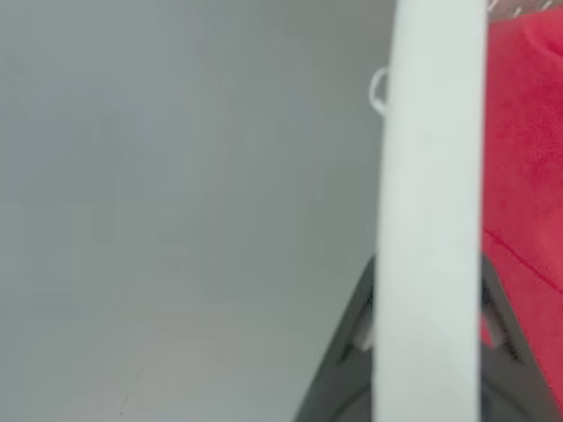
(1) Next: the surface at (278, 344) or the surface at (532, 77), which is closer to the camera? Answer in a sentence.
Solution: The surface at (532, 77) is closer.
(2) Checking: how far is the surface at (242, 200) from my camera right now (centimeters)? Answer in a sentence.
Solution: It's about 22.1 cm away.
(3) what is distance of the surface at (295, 214) to the camera
[centimeters] Tell me briefly.
Solution: Close to 22.0 cm.
(4) Next, the distance between the surface at (324, 258) and the surface at (154, 375). [centimeters] Tell me briefly.
Solution: Estimated: 7.0 cm.
(5) How far does the surface at (532, 77) sit from the surface at (303, 149) (centimeters)? Tell me briefly.
Solution: Just about 10.1 cm.
(6) How far is the surface at (154, 375) from where the picture was taken (centimeters)? Tell me briefly.
Solution: Roughly 22.6 cm.
